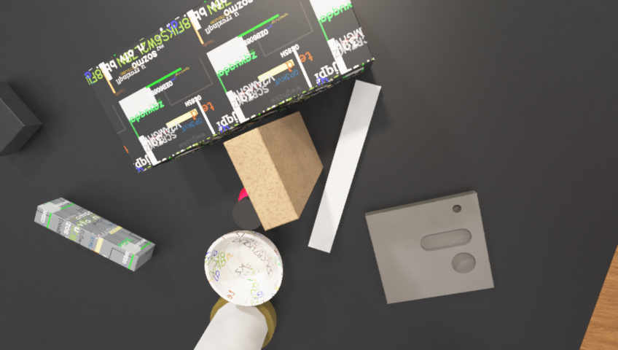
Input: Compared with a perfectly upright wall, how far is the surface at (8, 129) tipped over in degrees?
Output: 90
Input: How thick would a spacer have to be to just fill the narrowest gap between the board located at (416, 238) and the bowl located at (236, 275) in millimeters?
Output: 111
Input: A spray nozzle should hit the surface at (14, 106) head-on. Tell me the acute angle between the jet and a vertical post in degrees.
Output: 89
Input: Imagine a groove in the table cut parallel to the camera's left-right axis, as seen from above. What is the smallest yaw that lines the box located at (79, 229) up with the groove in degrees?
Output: 25
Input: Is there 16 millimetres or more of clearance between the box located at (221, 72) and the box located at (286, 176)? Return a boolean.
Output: false
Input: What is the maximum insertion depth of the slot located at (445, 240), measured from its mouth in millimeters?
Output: 7
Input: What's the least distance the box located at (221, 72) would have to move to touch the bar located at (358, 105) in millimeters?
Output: 5
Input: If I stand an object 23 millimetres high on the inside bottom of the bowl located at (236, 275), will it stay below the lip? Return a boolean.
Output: true
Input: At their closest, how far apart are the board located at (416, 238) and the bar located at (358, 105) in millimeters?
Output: 28
